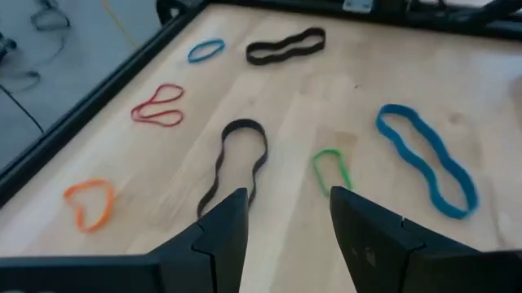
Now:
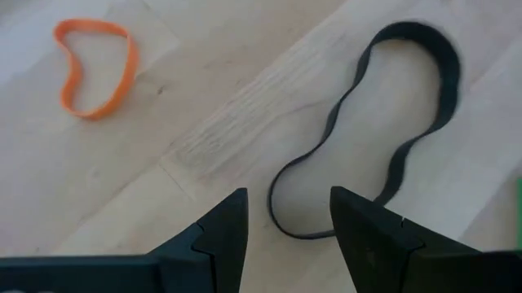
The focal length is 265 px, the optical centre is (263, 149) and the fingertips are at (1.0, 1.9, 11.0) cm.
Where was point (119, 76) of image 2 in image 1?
[105, 202]
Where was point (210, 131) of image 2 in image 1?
[162, 206]
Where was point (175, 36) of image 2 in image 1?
[130, 171]
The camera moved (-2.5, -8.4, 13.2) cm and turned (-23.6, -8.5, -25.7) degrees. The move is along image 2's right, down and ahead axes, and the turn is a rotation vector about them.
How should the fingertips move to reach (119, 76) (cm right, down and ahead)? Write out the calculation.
Match in image 1: (105, 202)
Lens distortion: small
Corrected for the turn = (105, 202) rotated by (23.6, 8.5, 25.7) degrees = (164, 30)
Shift in y = 30 - 76 = -46 px
Pixels from centre = 30 - 149 = -119 px
Depth = (focal length × move down - pixels from centre × move ahead) / shift = (265 × (-8.4) - (-119) × 13.2) / (-46) = (-2226 - (-1570.8)) / (-46) = -655.2 / (-46) = 14.2 cm
Right of the camera = (x - centre x) × depth / focal length = (119 - 263) × 14.2 / 265 = -7.7 cm
Down from the camera = (y - centre y) × depth / focal length = (76 - 149) × 14.2 / 265 = -3.9 cm
From the fingertips = (right, down, depth) - fingertips = (-7.7, -3.9, 14.2) - (1.0, 1.9, 11.0) = (-8.7, -5.8, 3.2) cm
Between the fingers? no
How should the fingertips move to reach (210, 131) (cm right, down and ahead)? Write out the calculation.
Match in image 1: (162, 206)
Lens distortion: small
Corrected for the turn = (162, 206) rotated by (23.6, 8.5, 25.7) degrees = (212, 58)
Shift in y = 58 - 131 = -73 px
Pixels from centre = 58 - 149 = -91 px
Depth = (focal length × move down - pixels from centre × move ahead) / shift = (265 × (-8.4) - (-91) × 13.2) / (-73) = (-2226 - (-1201.2)) / (-73) = -1024.8 / (-73) = 14.0 cm
Right of the camera = (x - centre x) × depth / focal length = (210 - 263) × 14.0 / 265 = -2.8 cm
Down from the camera = (y - centre y) × depth / focal length = (131 - 149) × 14.0 / 265 = -1.0 cm
From the fingertips = (right, down, depth) - fingertips = (-2.8, -1.0, 14.0) - (1.0, 1.9, 11.0) = (-3.8, -2.9, 3.0) cm
Between the fingers? no
